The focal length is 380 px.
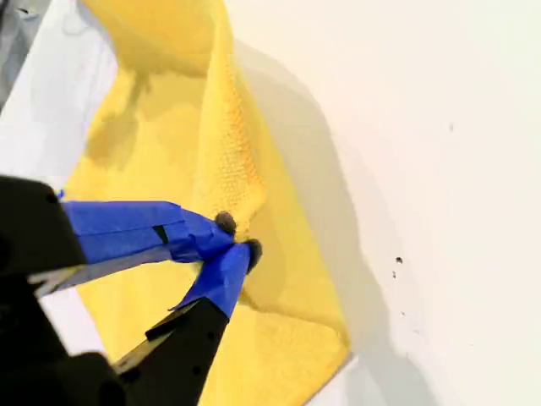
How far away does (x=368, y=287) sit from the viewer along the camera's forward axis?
0.216 m

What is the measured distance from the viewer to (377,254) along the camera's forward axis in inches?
8.51

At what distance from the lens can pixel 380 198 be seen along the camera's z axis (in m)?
0.219

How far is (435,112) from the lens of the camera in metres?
0.213

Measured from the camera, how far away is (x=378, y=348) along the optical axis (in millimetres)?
209

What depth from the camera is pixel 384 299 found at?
21.2cm

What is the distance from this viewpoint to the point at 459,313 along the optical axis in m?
0.194

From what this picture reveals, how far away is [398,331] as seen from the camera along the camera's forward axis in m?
0.207

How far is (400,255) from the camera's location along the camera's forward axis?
211mm
